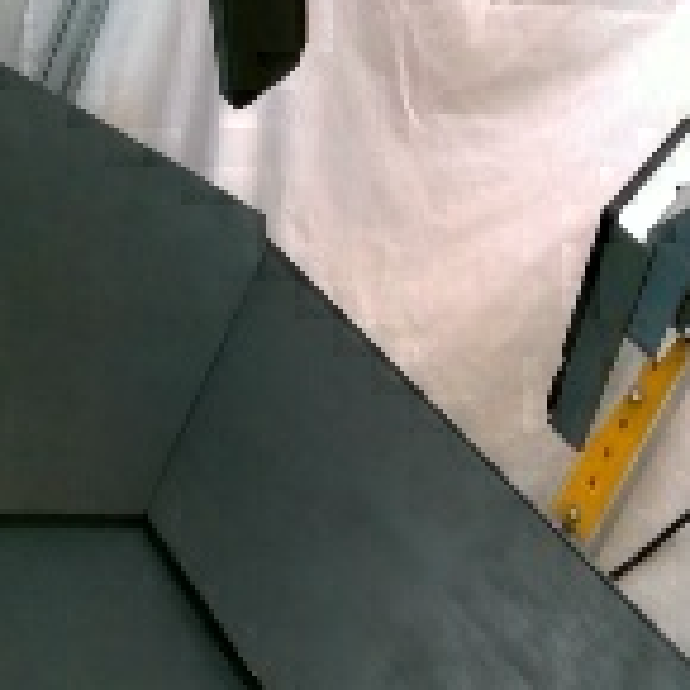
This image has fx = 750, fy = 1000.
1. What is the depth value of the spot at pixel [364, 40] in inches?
30.7 inches
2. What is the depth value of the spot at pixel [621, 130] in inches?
24.4 inches
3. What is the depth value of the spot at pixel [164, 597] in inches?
18.5 inches
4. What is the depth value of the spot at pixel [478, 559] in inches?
19.2 inches
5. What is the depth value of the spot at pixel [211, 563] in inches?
19.2 inches
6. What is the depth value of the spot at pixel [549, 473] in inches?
23.0 inches
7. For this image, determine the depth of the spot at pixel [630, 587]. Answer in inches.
22.0 inches
